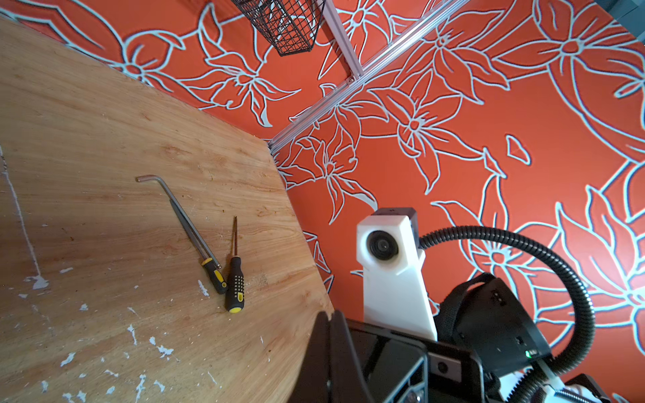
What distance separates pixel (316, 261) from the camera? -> 79.1 cm
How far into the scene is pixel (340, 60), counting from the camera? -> 69.2 cm
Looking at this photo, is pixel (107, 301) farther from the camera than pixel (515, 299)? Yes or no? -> Yes
